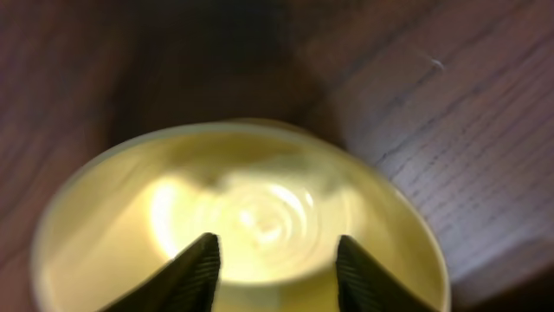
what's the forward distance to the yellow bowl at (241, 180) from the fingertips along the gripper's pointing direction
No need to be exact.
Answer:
Something like 3 centimeters.
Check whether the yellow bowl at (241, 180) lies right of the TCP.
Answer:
No
